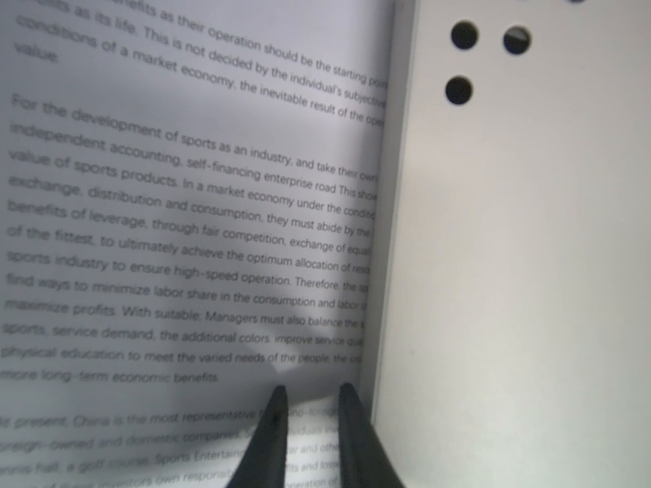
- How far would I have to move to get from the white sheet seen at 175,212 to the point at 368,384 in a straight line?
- 8.1 centimeters
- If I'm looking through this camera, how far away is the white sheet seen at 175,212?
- 8.2 centimeters
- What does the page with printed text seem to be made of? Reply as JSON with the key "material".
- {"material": "paper"}
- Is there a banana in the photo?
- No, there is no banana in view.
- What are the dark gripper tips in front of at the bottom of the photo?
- The gripper tips are in front of a pale page covered in printed English text.
